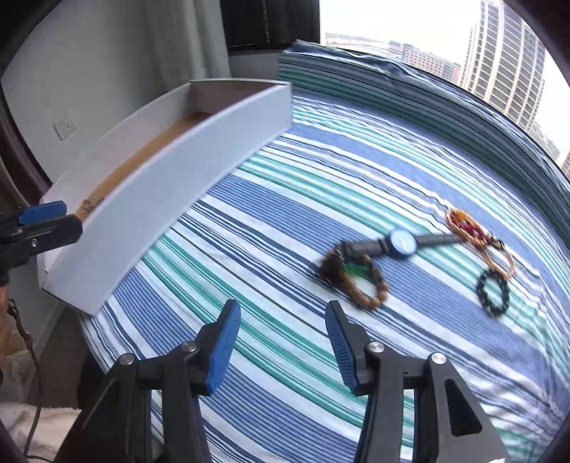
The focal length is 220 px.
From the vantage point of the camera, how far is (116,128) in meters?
0.326

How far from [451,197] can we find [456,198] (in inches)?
0.42

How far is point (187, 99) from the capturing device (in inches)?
17.03

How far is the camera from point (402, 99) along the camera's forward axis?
15.47 inches

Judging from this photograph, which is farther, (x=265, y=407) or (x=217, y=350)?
(x=265, y=407)

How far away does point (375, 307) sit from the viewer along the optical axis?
199 mm

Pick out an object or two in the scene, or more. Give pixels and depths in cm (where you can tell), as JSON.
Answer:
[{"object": "dark bead bracelet", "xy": [492, 292]}, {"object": "blue-faced watch", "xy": [402, 242], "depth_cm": 23.2}, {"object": "brown bead bracelet", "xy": [359, 284]}]

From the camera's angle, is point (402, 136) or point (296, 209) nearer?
point (296, 209)

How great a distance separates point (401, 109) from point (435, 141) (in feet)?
0.426

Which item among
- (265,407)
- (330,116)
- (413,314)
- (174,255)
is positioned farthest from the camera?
(330,116)

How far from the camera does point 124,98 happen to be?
577 mm

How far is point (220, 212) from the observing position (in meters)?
0.280

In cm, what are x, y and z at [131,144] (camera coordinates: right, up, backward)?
(-35.6, 24.1, -38.6)

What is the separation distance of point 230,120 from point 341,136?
0.212 metres

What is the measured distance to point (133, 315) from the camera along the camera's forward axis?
208 millimetres

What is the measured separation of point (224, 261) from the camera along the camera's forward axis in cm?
24.1

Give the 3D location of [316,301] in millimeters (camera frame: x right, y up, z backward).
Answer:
(34, -55, -211)

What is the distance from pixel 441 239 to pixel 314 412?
0.256 metres
